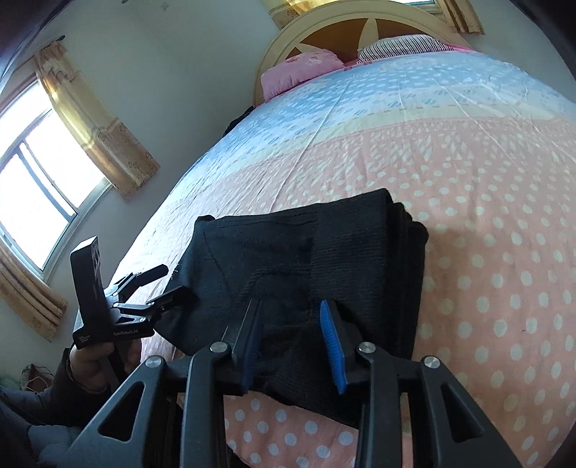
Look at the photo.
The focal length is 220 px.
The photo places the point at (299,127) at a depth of 47.9cm.
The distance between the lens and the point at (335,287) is 12.0cm.
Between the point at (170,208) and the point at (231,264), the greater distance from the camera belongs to the point at (170,208).
